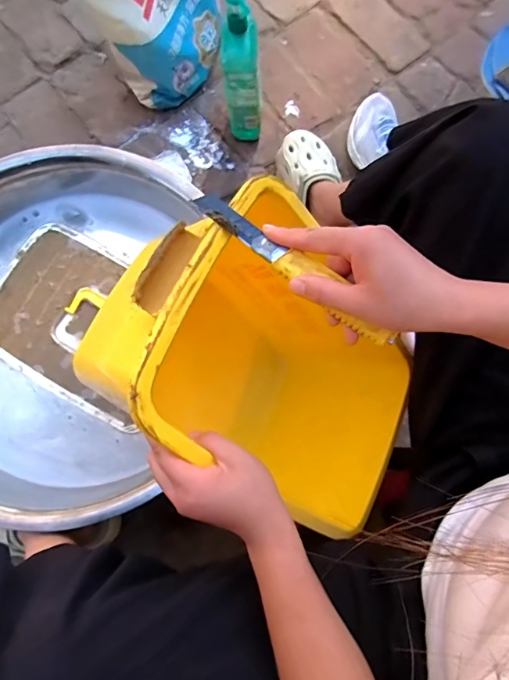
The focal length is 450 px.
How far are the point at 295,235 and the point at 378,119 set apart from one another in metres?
0.654

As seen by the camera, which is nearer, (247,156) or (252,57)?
(252,57)

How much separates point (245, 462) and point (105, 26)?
2.517ft

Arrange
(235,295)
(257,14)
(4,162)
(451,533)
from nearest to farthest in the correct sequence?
(451,533), (235,295), (4,162), (257,14)

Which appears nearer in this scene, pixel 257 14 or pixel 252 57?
pixel 252 57

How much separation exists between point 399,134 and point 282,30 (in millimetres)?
567

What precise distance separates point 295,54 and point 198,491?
973 millimetres

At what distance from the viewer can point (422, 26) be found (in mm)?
1005

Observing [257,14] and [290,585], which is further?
[257,14]

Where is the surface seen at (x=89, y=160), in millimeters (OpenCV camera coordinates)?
(-278, -304, 768)

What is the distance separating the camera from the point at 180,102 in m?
0.941

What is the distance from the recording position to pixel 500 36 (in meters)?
0.788

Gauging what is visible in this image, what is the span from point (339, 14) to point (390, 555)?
3.629ft

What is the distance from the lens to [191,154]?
0.932 metres

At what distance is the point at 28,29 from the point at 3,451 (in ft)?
2.977

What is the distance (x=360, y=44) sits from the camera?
98.9cm

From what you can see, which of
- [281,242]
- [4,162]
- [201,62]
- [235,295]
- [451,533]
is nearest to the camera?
[281,242]

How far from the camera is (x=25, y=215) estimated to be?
843 millimetres

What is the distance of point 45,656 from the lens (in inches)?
13.80

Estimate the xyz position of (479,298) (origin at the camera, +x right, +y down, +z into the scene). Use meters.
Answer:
(0.160, -0.029, 0.315)

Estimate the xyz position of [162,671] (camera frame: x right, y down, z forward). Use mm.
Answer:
(-75, 272, 365)

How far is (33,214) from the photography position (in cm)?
84.1

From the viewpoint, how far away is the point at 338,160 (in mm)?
929
